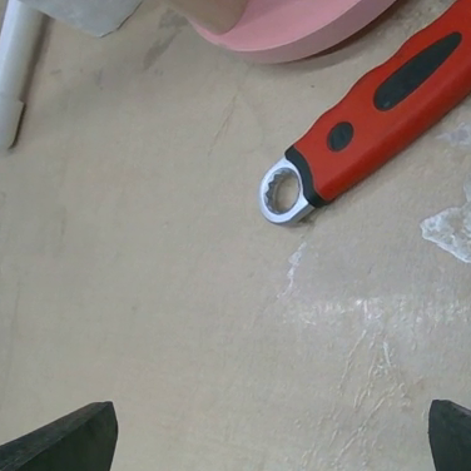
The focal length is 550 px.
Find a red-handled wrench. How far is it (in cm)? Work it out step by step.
Pixel: (405, 94)
Edges: (401, 47), (452, 108)
Size in pixels = √((452 − 401)² + (108 − 47)²) = 80 px
Real size ≈ 3.3 cm
Depth = focal length × real size ÷ size in pixels = 550 × 3.3 ÷ 80 = 22.7 cm
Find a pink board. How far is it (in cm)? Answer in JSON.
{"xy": [316, 0], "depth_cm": 23.5}
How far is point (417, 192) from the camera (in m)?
0.226
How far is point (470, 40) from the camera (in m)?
0.203
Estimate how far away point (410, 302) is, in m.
0.223
